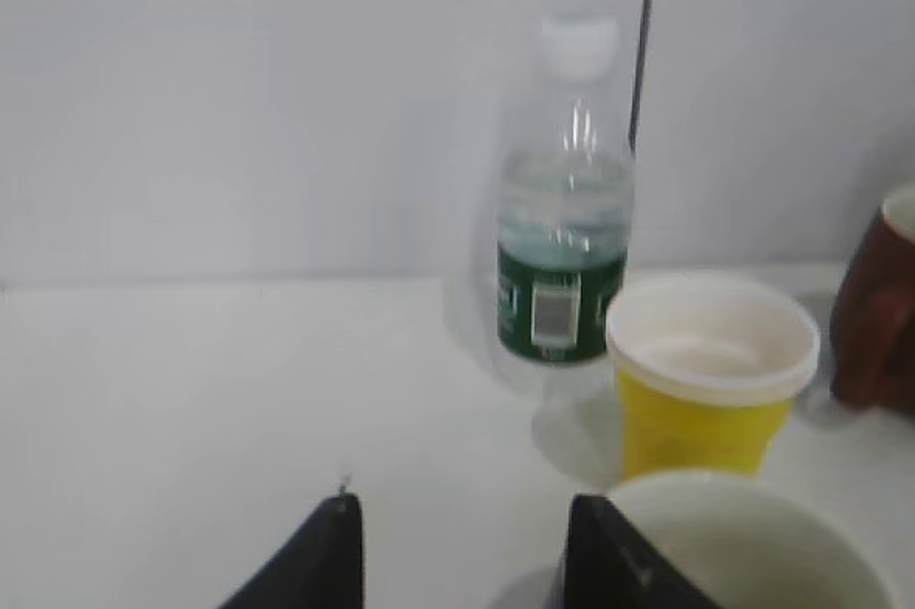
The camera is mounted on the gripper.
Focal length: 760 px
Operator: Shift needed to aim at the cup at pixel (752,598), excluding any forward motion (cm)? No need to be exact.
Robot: Right by 9 cm, then down by 7 cm
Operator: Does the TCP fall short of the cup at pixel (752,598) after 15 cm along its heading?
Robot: No
